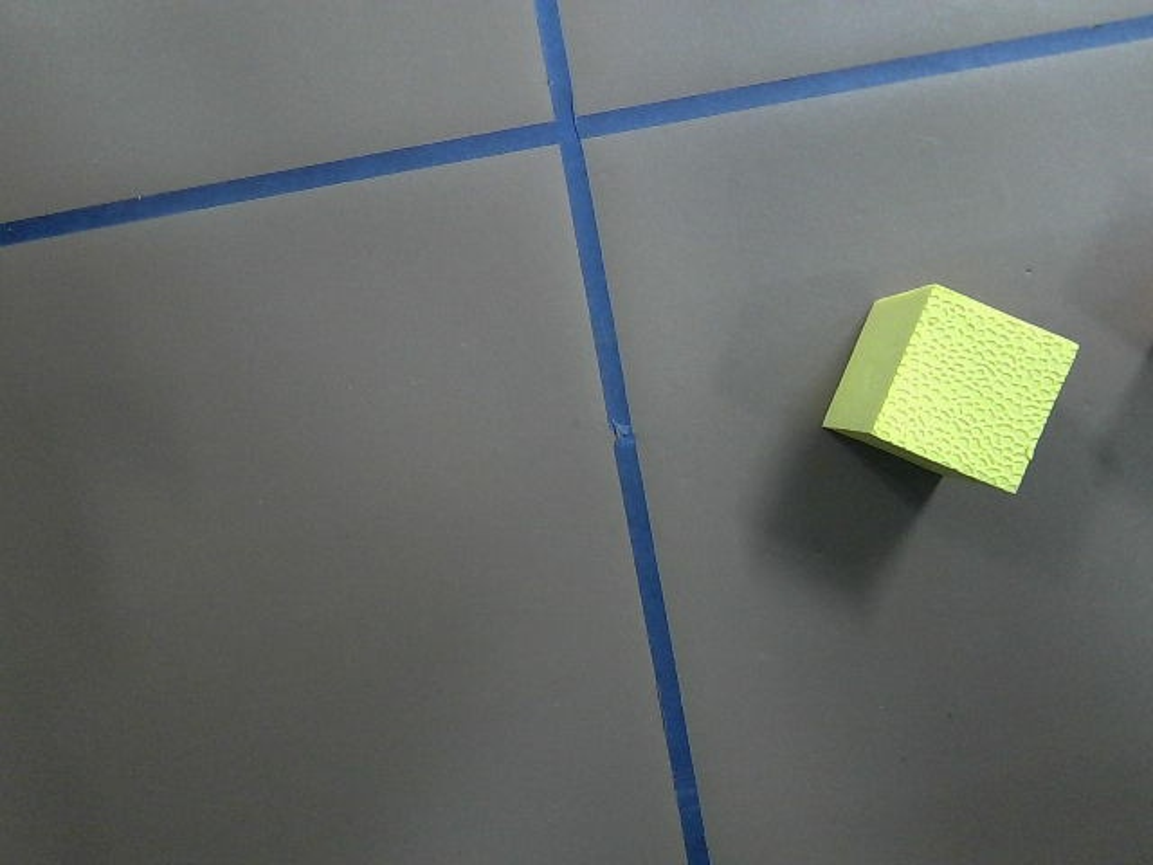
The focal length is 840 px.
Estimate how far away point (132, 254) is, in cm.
36.5
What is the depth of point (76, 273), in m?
0.366
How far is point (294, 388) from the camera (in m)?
0.369
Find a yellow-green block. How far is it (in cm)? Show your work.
Pixel: (950, 382)
Endpoints: (856, 344), (1043, 423)
Apparent span = √((1043 − 856)² + (423 − 344)²) = 203 px
Actual span ≈ 8.0 cm
Distance = focal length × actual span ÷ apparent span = 840 × 8.0 ÷ 203 = 33.1 cm
